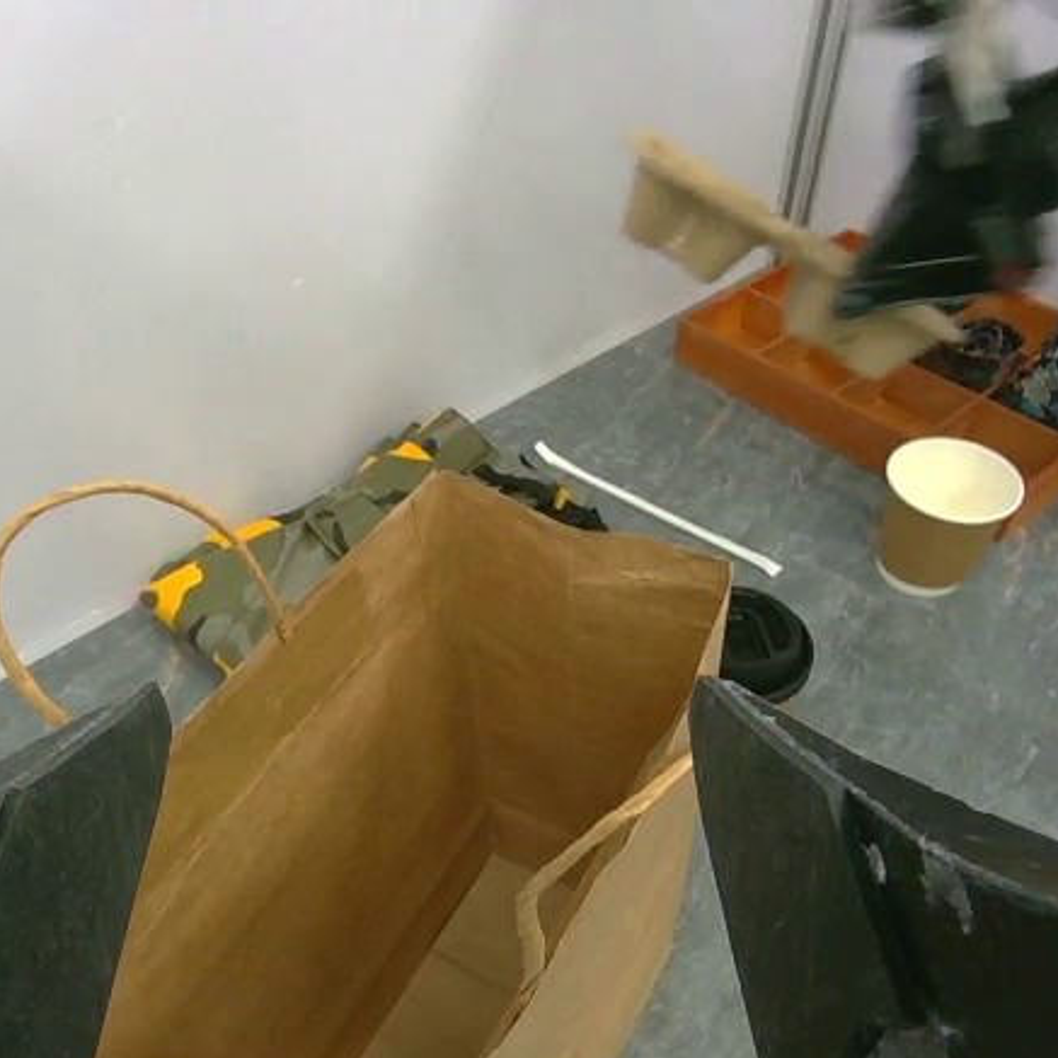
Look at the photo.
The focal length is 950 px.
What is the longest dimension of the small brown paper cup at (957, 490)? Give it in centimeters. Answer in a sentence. A ruler laid along the small brown paper cup at (957, 490) would read about 11.3 cm.
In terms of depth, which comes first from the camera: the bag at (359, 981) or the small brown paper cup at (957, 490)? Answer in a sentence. Comparing how far the bag at (359, 981) and the small brown paper cup at (957, 490) are from the camera, the nearer is the bag.
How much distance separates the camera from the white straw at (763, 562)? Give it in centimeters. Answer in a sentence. From where the picture was taken, the white straw at (763, 562) is about 74.6 cm away.
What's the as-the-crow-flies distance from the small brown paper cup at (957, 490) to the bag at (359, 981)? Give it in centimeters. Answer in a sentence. A straight line from the small brown paper cup at (957, 490) to the bag at (359, 981) would be 51.9 cm long.
